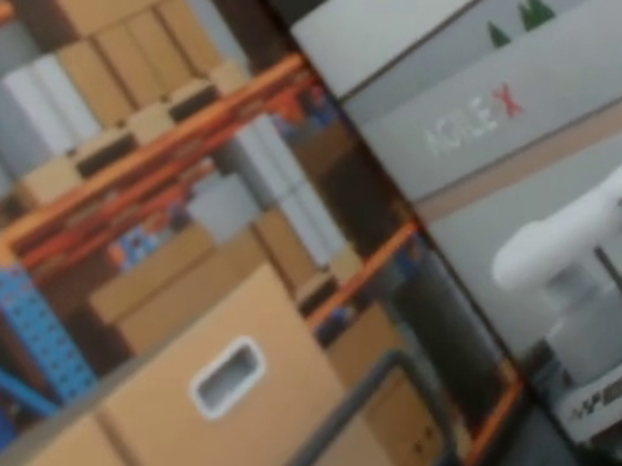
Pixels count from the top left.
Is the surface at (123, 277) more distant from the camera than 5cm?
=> yep
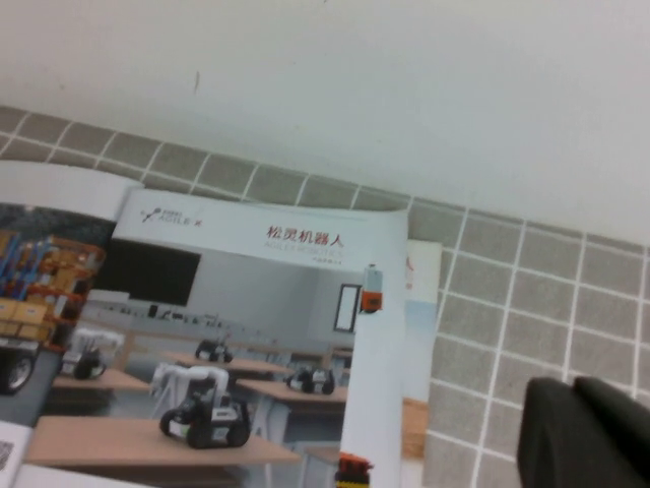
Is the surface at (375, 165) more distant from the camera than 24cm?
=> yep
